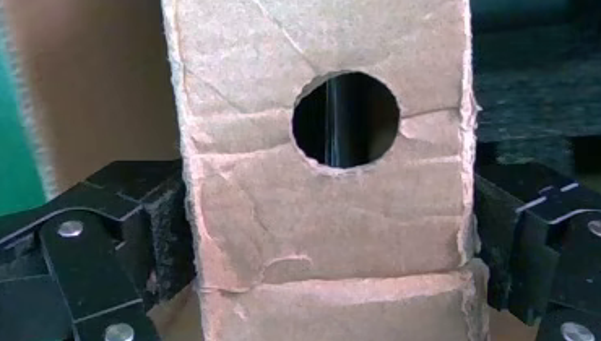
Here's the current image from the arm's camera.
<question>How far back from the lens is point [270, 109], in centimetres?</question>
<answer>approximately 12.6 centimetres</answer>
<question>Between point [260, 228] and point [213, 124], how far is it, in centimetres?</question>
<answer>approximately 2.1 centimetres</answer>
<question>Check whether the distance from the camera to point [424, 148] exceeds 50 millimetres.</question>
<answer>yes</answer>
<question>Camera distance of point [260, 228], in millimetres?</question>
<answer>approximately 132 millimetres</answer>
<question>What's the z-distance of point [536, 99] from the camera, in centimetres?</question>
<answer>approximately 37.2 centimetres</answer>
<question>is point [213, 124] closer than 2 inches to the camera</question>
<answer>no</answer>
